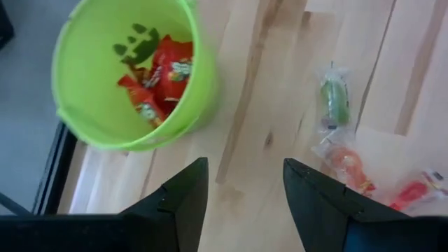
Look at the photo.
* **the green sweet at (334, 98) distance (gripper tips):** 17.7 cm
